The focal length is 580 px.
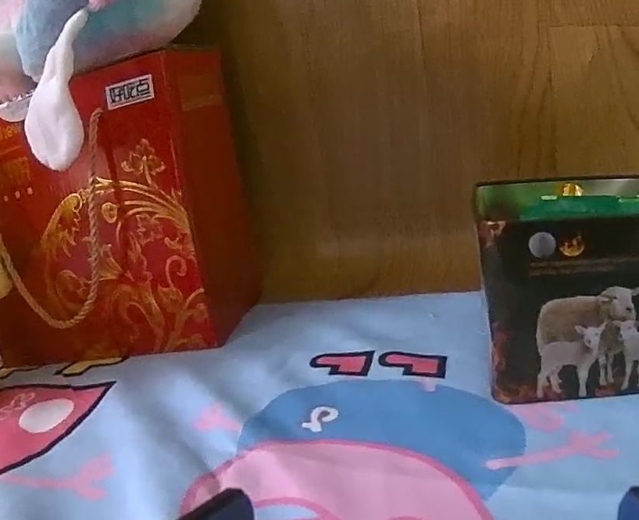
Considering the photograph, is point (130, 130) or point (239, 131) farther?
point (239, 131)

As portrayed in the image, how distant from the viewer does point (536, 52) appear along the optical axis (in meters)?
0.37

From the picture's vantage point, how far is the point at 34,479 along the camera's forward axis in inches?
9.76

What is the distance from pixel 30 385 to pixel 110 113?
18.7 cm

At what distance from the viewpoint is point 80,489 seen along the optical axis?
235mm

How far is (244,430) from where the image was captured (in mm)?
257

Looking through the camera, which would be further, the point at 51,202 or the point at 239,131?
the point at 239,131

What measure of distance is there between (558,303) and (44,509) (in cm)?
24.2

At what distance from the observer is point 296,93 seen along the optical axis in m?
0.42

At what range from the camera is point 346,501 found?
198 mm

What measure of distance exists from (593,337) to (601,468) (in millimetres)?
60

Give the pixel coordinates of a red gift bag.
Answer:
(109, 213)

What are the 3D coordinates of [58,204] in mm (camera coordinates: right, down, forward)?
(-176, -42, 363)

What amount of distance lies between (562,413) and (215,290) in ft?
0.77

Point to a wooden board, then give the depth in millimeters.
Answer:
[469,17], 372 millimeters

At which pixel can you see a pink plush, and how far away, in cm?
(101, 1), 29.6 cm

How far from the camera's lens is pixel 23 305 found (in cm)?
39.0

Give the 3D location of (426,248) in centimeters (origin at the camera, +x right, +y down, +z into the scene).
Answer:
(8.0, -0.9, 43.2)

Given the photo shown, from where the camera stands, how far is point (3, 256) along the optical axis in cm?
36.3
